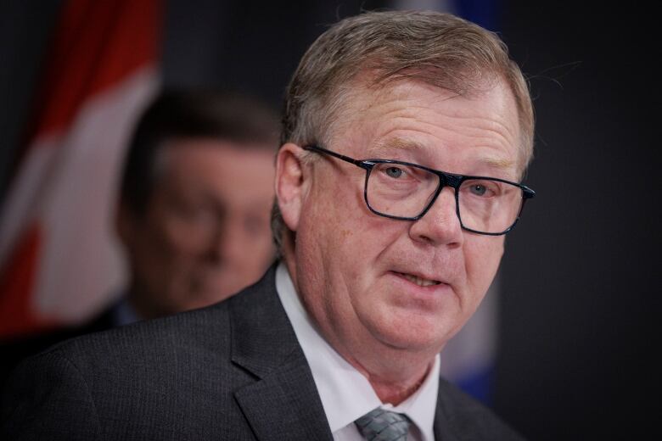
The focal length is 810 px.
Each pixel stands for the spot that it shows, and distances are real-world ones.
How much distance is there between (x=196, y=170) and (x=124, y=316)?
91 centimetres

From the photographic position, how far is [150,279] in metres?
4.36

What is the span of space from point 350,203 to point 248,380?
20.3 inches

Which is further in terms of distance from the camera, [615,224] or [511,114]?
[615,224]

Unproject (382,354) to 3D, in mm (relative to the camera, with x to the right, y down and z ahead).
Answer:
(134, 348, 2100)

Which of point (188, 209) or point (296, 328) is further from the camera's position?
point (188, 209)

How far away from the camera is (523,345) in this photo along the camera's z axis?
175 inches

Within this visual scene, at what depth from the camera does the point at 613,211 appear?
4250mm

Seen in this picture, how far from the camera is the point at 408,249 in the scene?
2.01m

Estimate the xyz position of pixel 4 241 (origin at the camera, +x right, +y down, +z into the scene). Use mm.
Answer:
(-1829, 117, 4520)

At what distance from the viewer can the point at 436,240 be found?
2.01 m

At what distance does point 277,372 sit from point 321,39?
0.92 meters

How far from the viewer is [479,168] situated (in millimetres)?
2068

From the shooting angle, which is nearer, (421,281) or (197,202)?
(421,281)

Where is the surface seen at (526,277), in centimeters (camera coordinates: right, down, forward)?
(106, 31, 439)

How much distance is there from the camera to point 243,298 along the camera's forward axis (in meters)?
2.23

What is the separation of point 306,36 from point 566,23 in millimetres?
1479

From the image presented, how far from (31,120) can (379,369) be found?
10.4 ft

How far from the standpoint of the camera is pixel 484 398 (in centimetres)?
446

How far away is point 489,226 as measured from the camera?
7.02ft

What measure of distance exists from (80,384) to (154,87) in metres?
3.10
